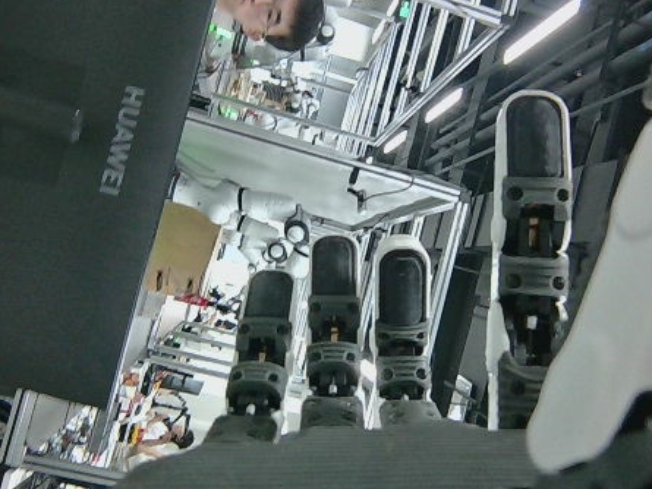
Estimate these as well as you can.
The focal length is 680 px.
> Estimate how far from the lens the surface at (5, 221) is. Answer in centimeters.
67.9 cm.
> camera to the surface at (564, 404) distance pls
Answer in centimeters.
8.1 cm.
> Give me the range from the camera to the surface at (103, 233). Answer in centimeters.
68.1 cm.
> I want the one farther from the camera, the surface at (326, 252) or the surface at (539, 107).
The surface at (326, 252).
